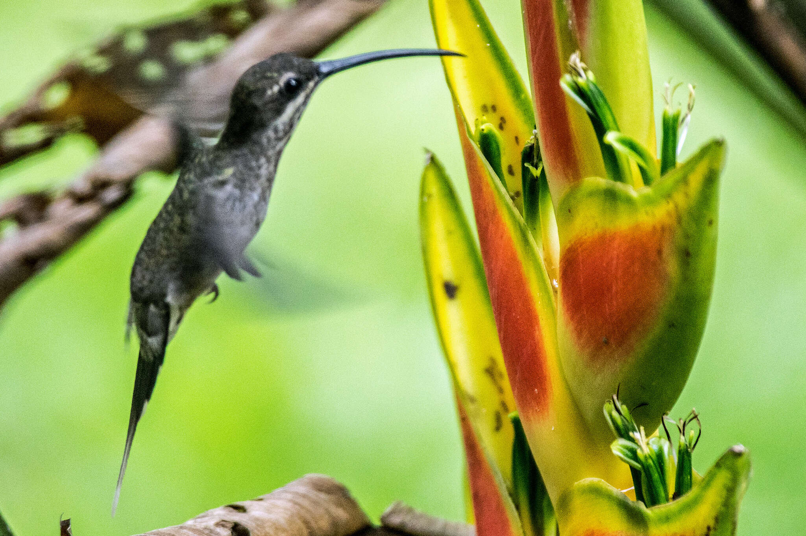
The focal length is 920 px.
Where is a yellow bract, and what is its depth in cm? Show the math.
Pixel: (466, 315)
Endpoints: (429, 156), (509, 487)
Size in the image = sqrt((509 - 429)^2 + (487 - 156)^2) = 341 px
True size ≈ 8.5 cm
Distance = focal length * true size / size in the image = 920 * 8.5 / 341 = 22.9 cm
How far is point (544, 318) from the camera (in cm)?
19.1
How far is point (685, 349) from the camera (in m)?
0.17
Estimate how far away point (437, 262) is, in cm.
23.2
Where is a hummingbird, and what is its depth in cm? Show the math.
Pixel: (219, 206)
Endpoints: (112, 512), (302, 58)
Size in the image = sqrt((302 - 112)^2 + (512 - 58)^2) = 492 px
True size ≈ 12.2 cm
Distance = focal length * true size / size in the image = 920 * 12.2 / 492 = 22.8 cm
